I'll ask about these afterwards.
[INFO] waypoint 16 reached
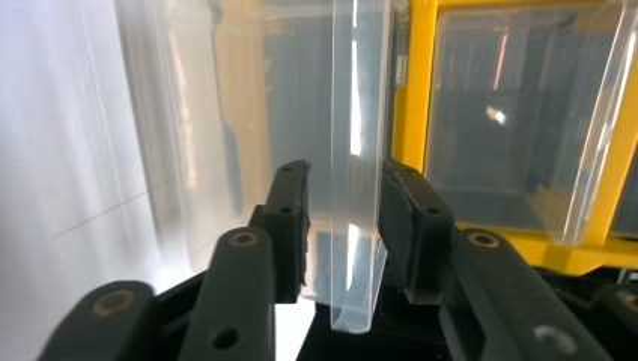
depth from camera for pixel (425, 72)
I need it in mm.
~165 millimeters
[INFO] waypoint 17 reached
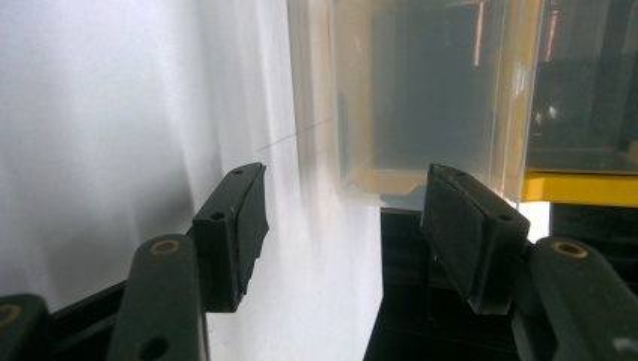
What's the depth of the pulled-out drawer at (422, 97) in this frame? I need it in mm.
~218 millimeters
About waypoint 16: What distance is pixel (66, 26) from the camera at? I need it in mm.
~108 millimeters
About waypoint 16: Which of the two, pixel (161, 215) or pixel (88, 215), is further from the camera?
pixel (161, 215)
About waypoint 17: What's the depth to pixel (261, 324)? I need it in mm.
~151 millimeters
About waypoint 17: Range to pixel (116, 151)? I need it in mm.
~80 millimeters
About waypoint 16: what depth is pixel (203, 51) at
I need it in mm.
~178 millimeters
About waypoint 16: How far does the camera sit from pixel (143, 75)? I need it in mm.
~140 millimeters
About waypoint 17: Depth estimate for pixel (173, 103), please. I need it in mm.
~96 millimeters
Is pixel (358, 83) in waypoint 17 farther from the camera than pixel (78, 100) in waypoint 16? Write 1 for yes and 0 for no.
1
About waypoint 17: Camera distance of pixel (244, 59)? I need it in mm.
~128 millimeters
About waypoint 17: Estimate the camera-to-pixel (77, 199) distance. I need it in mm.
~72 millimeters
